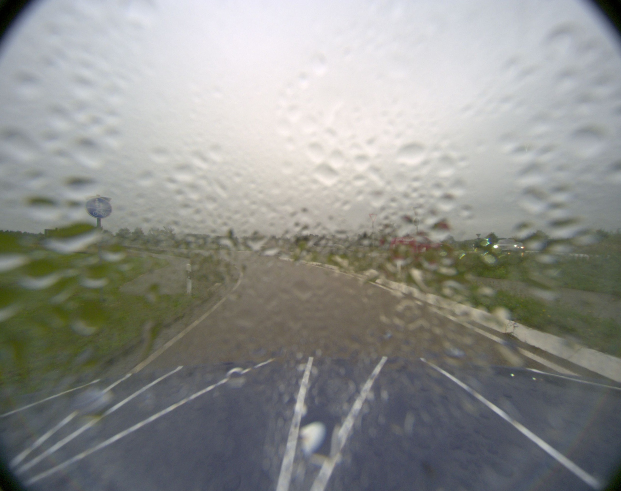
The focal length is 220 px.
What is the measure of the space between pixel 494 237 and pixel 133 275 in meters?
81.8

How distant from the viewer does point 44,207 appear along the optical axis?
556 centimetres

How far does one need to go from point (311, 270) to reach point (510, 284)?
953 centimetres

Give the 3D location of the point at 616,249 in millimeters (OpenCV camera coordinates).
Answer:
(21426, 90, 15334)

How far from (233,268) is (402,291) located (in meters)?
10.0

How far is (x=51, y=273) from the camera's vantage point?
11.2 m

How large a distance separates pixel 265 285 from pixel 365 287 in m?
4.23

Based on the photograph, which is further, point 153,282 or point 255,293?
point 153,282

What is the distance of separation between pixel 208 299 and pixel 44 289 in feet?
21.0

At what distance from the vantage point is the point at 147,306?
6235 mm

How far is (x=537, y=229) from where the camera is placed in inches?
2119

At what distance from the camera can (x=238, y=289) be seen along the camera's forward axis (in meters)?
8.91

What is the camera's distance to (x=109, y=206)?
633 cm

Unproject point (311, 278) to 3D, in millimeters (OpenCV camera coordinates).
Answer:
(-21, 1491, 10790)

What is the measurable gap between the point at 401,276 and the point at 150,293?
934cm

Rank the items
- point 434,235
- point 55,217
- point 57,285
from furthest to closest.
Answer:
1. point 434,235
2. point 57,285
3. point 55,217

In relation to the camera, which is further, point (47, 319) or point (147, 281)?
point (147, 281)

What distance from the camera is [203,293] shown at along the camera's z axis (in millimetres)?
6942

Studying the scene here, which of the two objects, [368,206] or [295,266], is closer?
[368,206]

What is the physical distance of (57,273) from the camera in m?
11.2

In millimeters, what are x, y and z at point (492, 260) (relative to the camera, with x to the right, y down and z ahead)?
(7926, 563, 9568)

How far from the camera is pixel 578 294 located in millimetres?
5772

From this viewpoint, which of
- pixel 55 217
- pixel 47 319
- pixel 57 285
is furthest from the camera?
pixel 57 285
